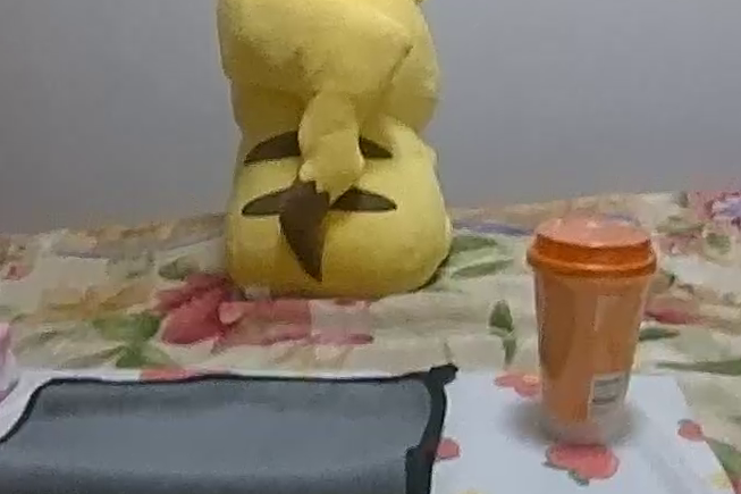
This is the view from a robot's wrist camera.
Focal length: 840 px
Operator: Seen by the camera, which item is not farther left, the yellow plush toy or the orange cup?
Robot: the orange cup
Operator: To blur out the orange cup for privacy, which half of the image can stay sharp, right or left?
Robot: left
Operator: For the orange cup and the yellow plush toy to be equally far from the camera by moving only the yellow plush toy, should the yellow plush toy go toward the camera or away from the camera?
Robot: toward the camera
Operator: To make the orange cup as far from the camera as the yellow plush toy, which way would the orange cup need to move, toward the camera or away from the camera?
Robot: away from the camera
